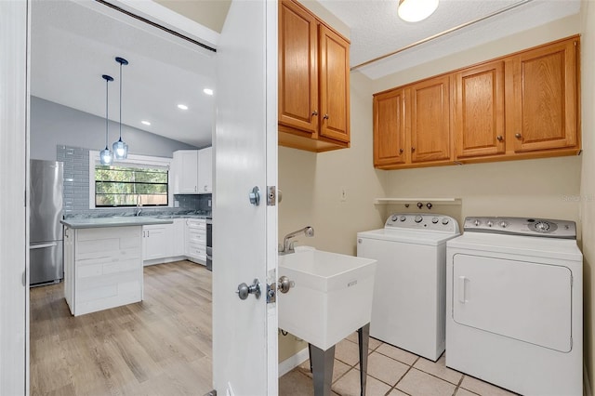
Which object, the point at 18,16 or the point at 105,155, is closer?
the point at 18,16

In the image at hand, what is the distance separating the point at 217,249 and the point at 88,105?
14.9ft

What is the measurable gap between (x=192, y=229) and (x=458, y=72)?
4.87 m

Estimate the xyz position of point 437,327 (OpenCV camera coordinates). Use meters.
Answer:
(1.06, 0.99, 2.01)

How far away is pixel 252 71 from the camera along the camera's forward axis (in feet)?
3.10

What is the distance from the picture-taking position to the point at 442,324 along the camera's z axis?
2066mm

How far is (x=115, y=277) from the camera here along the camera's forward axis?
3.04 meters

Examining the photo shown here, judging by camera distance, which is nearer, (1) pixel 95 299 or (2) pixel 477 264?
(2) pixel 477 264

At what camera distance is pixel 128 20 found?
4.08ft

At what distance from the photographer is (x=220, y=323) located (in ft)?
4.51

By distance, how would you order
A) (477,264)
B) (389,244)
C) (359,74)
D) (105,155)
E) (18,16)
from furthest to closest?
(105,155) → (359,74) → (389,244) → (477,264) → (18,16)

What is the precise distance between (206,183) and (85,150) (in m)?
2.14

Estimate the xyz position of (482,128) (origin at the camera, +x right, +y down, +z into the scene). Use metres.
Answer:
(1.50, -0.56, 2.14)

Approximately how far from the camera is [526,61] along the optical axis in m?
1.95

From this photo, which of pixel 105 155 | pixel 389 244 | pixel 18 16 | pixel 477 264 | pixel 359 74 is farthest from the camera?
pixel 105 155

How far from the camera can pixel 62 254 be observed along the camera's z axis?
3.91 meters

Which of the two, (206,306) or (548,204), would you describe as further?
(206,306)

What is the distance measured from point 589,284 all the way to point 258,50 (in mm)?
2232

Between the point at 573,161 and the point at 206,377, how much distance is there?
311 cm

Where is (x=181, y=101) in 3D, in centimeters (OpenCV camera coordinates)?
(-172, -143, 392)

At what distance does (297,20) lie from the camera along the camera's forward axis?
1.56 meters

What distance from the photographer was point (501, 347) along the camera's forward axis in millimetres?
1728

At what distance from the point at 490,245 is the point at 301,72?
5.50ft
